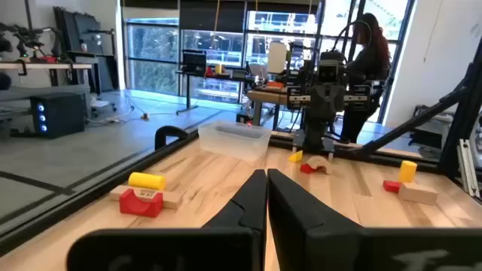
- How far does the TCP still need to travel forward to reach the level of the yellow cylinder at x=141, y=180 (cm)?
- 30.5 centimeters
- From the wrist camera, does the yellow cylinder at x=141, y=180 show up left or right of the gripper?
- left
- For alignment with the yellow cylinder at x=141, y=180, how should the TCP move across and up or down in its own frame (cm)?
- left 20.3 centimeters, down 17.5 centimeters
